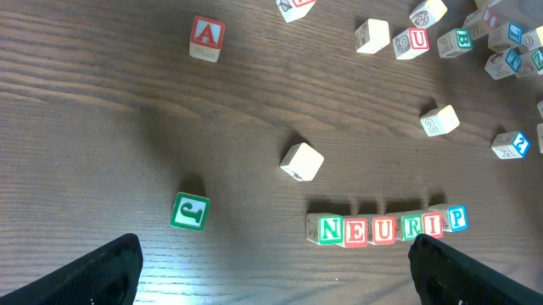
Where would you grab the pale-sided cube near (372, 34), its right or left side, to pull it out toward the nearest side edge of the image?
A) right B) left

A

If the pale-sided cube near (372, 34) were in the middle of the frame, which direction, right or left, would the camera turn to put the green cube near (191, 207) there instead?
A) left B) right

A

In a Cartesian frame with y pointing up over the image, would subtracting the y of the green cube near (191, 207) from the y of the pale-sided cube near (372, 34) give a positive or negative number?
A) negative B) positive

B

